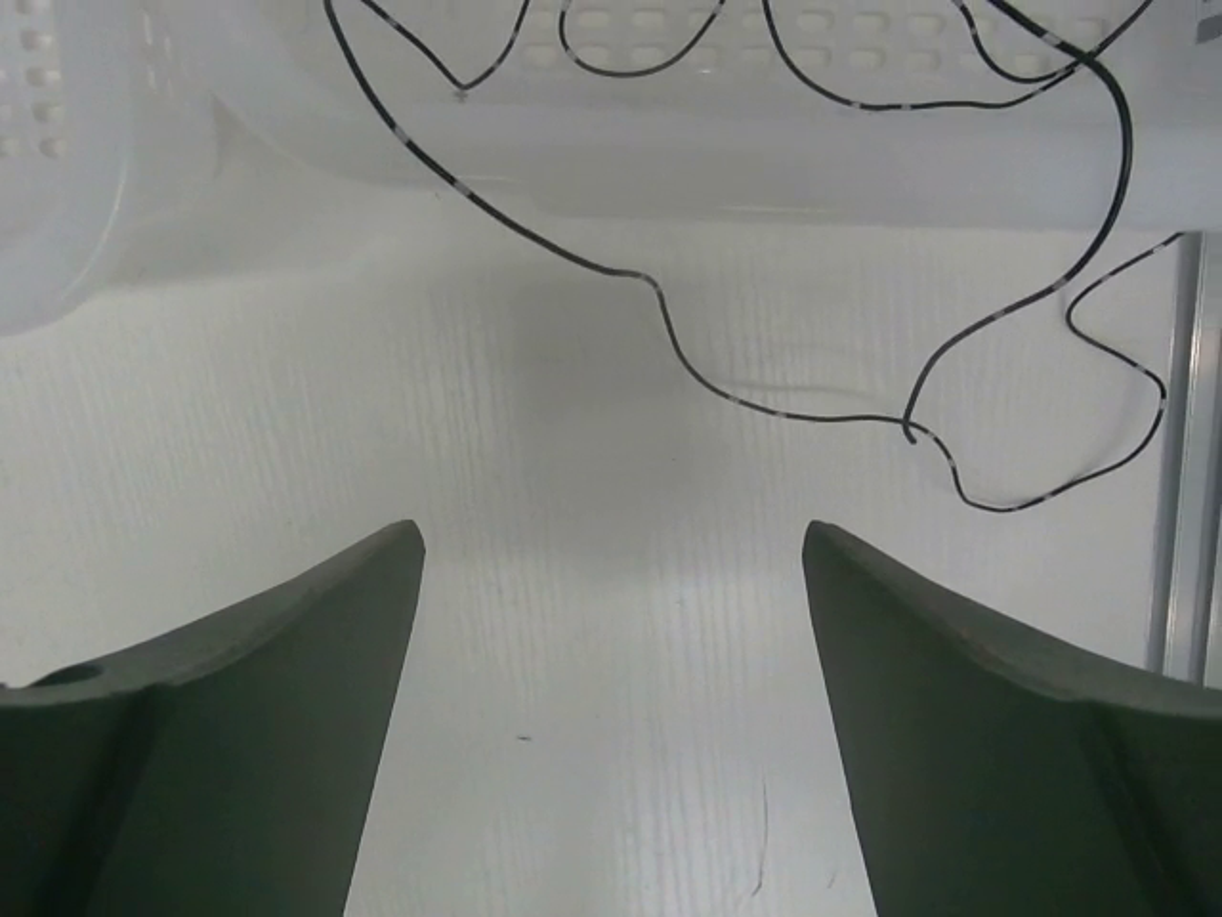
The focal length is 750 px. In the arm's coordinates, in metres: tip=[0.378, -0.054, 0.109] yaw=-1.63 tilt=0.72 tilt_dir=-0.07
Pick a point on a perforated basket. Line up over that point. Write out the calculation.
Perforated basket: at (107, 138)
Where the gripper would land: (606, 475)
Offset right in the picture ≈ -0.088 m
Offset up in the picture ≈ 0.078 m
Picture right, in the arm's axes = (cos(yaw), sin(yaw)) = (cos(-1.63), sin(-1.63)) = (-0.059, -0.998)
Picture up, in the arm's axes = (-sin(yaw), cos(yaw)) = (0.998, -0.059)
Move = offset right × picture right + offset up × picture up = -0.088 × (-0.059, -0.998) + 0.078 × (0.998, -0.059) = (0.083, 0.083) m
New position = tip + move = (0.378, -0.054) + (0.083, 0.083) = (0.461, 0.029) m
Length of the move = √(0.083² + 0.083²) = 0.117 m
Lined up before the move (within 0.02 m)? 0.117 ≥ 0.02, so no
